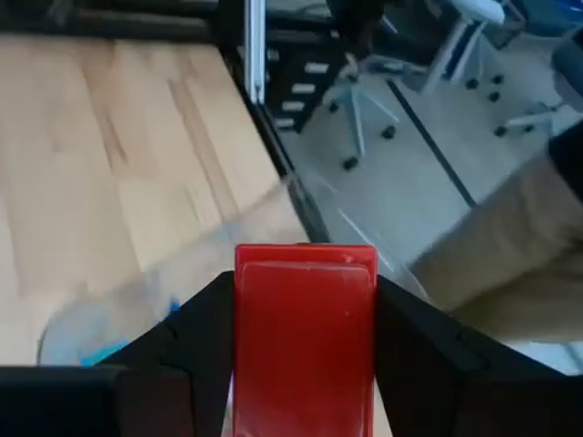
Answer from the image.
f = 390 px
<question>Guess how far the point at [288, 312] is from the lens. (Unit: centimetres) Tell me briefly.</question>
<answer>Roughly 9.3 centimeters.</answer>
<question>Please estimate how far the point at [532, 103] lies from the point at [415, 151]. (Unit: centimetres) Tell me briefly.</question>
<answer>They're about 174.1 centimeters apart.</answer>
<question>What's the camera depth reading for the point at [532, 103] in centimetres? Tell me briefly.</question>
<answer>The point at [532, 103] sits about 335.2 centimeters away.</answer>
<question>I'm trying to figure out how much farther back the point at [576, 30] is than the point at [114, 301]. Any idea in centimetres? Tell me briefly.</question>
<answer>About 231.9 centimeters.</answer>
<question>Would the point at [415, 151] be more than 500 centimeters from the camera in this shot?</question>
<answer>No.</answer>
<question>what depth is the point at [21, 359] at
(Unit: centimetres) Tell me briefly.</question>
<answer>Maybe 27.1 centimeters.</answer>
